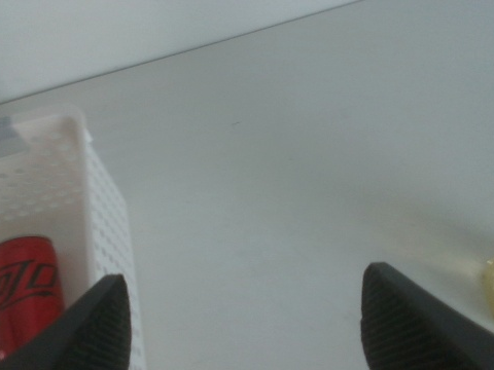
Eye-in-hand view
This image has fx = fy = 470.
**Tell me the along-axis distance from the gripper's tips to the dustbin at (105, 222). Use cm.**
About 20.9 centimetres

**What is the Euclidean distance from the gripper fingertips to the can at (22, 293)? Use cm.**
About 32.1 centimetres

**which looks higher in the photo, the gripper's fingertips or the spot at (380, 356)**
The gripper's fingertips

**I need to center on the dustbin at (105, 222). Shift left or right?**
Left

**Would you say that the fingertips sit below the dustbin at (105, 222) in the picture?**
Yes

